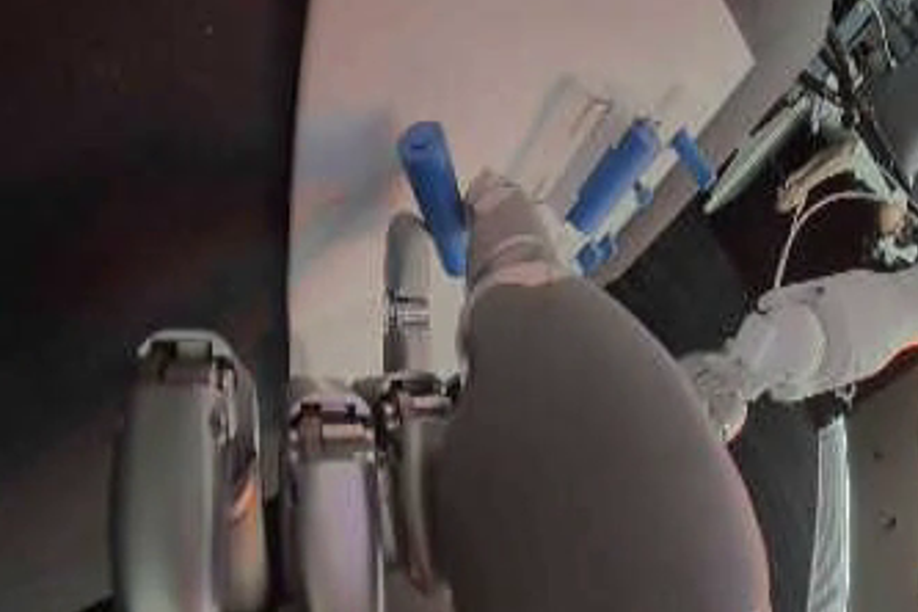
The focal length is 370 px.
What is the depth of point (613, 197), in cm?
18.5
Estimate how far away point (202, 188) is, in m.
0.083
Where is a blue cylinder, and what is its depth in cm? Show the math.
Pixel: (613, 177)
Endpoints: (572, 225), (652, 130)
Apparent size = sqrt((652 - 572)^2 + (225 - 130)^2) = 124 px
Real size: about 6.1 cm
Depth = focal length * real size / apparent size = 370 * 6.1 / 124 = 18.2 cm
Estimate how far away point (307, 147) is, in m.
0.093
